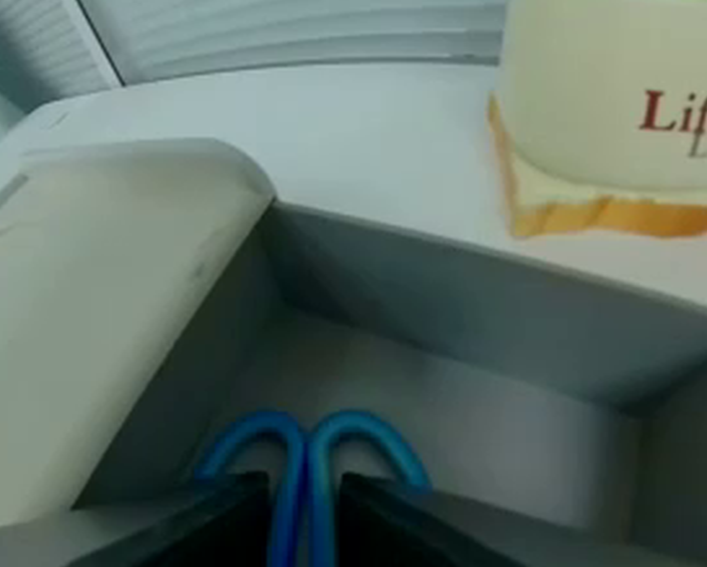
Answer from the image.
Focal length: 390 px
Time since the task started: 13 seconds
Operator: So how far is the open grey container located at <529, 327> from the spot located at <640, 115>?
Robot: About 9.4 centimetres.
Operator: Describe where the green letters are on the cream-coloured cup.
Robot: The large letters are red, not green.
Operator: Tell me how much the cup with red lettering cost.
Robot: I can't tell the price of the cup from a photo.
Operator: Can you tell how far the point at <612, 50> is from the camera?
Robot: About 11.2 centimetres.
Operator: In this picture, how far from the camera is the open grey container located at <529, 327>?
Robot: About 9.9 centimetres.
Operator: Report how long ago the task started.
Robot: 13 seconds ago.
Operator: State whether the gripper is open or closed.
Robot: The gripper looks closed, with its two blue fingers touching.
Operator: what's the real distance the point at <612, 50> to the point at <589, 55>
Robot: About 0.8 centimetres.
